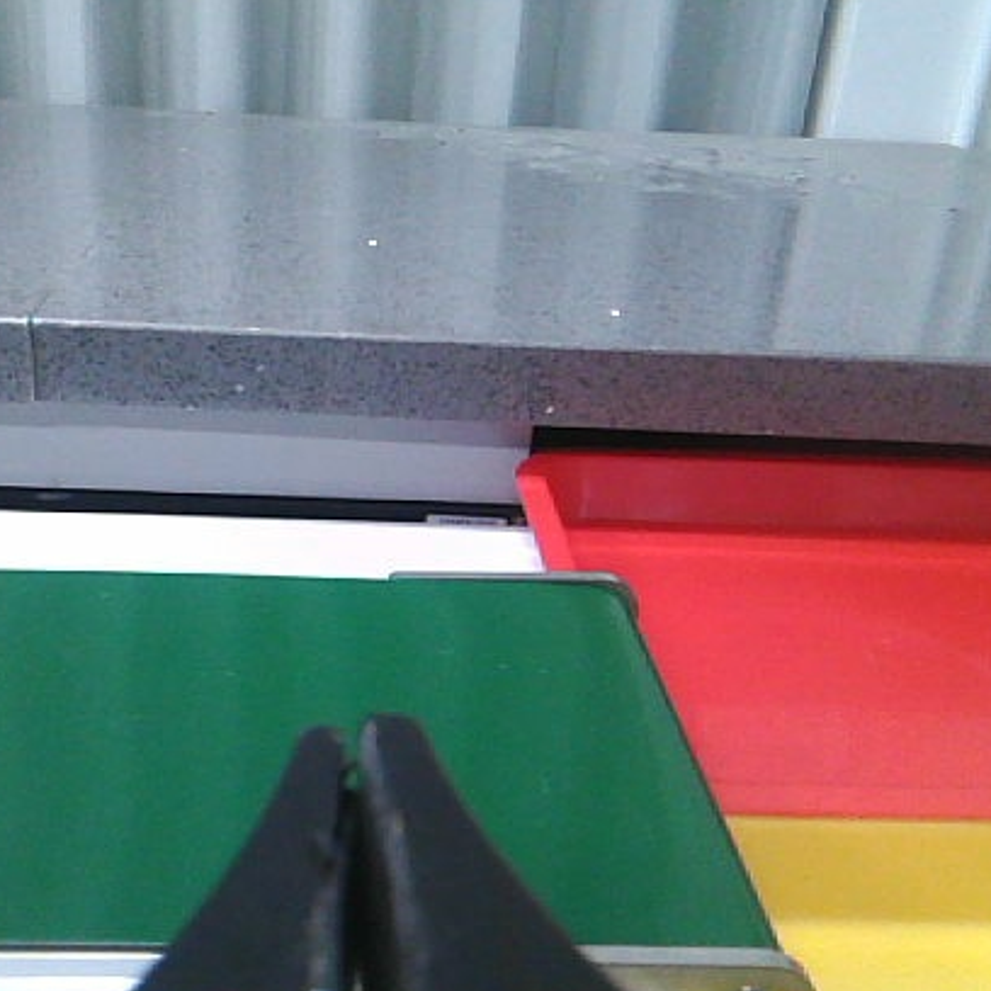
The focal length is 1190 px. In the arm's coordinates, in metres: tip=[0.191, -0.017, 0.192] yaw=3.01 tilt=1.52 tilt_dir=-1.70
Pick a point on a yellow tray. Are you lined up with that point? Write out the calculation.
Yellow tray: at (965, 948)
Going straight down, the gripper lands: below the image
Gap right in the image ≈ 0.168 m
Gap up in the image ≈ 0.165 m
Image right, in the arm's axes = (cos(yaw), sin(yaw)) = (cos(3.01), sin(3.01)) = (-0.991, 0.131)
Image up, in the arm's axes = (-sin(yaw), cos(yaw)) = (-0.131, -0.991)
Move = gap right × image right + gap up × image up = 0.168 × (-0.991, 0.131) + 0.165 × (-0.131, -0.991) = (-0.188, -0.142) m
Target = tip + move = (0.191, -0.017) + (-0.188, -0.142) = (0.003, -0.159) m
Length of the move = √((-0.188)² + (-0.142)²) = 0.236 m
Lined up (within 0.02 m)? 0.236 ≥ 0.02, so no
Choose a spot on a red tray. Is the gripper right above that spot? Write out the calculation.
Red tray: at (882, 637)
Going straight down, the gripper lands: below the image
Gap right in the image ≈ 0.209 m
Gap up in the image ≈ 0.330 m
Image right, in the arm's axes = (cos(yaw), sin(yaw)) = (cos(3.01), sin(3.01)) = (-0.991, 0.131)
Image up, in the arm's axes = (-sin(yaw), cos(yaw)) = (-0.131, -0.991)
Move = gap right × image right + gap up × image up = 0.209 × (-0.991, 0.131) + 0.330 × (-0.131, -0.991) = (-0.250, -0.300) m
Target = tip + move = (0.191, -0.017) + (-0.250, -0.300) = (-0.059, -0.317) m
Length of the move = √((-0.250)² + (-0.300)²) = 0.391 m
Lined up (within 0.02 m)? 0.391 ≥ 0.02, so no
